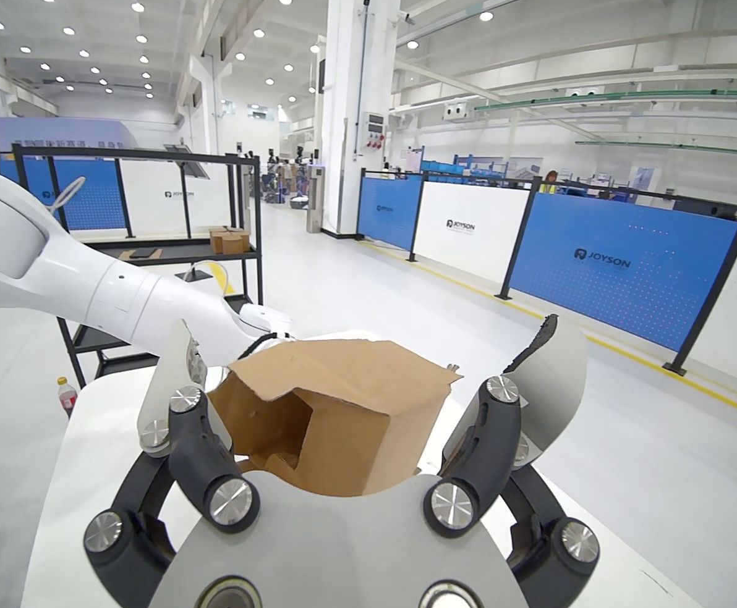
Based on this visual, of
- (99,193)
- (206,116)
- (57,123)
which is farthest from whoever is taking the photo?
(206,116)

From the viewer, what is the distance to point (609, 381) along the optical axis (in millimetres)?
1796

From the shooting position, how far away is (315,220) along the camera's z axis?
185.55 inches

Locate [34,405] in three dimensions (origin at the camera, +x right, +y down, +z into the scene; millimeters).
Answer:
(-1414, 433, 1114)

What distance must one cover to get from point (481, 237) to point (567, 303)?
3.569 ft

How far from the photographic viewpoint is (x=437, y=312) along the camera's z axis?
2512 mm

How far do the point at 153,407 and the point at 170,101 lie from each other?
654.4 centimetres

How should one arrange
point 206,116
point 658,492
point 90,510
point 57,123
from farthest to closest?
1. point 206,116
2. point 57,123
3. point 658,492
4. point 90,510

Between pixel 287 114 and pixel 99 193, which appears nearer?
pixel 99 193

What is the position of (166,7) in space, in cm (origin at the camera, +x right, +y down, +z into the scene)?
(-278.9, -411.4, 360.9)

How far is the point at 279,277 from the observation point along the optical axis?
285.9 cm

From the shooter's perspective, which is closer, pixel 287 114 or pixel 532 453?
pixel 532 453

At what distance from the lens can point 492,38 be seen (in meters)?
4.088

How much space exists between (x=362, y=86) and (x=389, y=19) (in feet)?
3.048

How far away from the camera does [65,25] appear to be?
10.978 ft

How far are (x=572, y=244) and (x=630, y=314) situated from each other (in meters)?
0.696

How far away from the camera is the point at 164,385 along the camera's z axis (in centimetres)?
8.8

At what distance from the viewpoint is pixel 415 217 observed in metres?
3.917

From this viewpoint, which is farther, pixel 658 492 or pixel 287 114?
pixel 287 114

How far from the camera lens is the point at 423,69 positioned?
14.409ft

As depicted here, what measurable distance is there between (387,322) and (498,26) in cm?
475.3

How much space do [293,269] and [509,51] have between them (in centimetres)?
433.8

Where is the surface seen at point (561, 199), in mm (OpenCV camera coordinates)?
(1637, -888, 2543)
